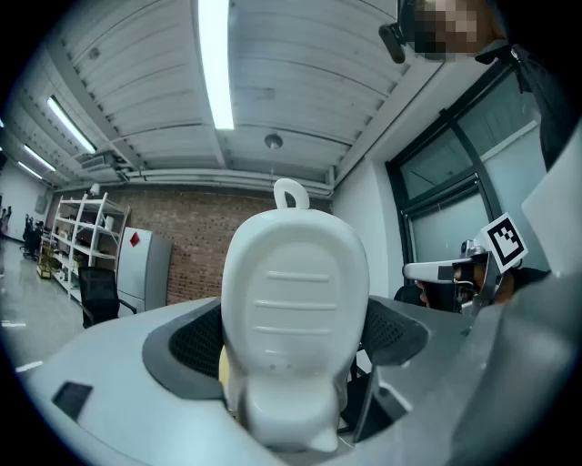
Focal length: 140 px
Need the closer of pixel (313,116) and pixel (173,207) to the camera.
pixel (313,116)
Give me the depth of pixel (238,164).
6.8 ft
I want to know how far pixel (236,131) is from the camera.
4.8 ft
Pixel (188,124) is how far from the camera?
4.1 ft
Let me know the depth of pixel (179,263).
5.5 ft
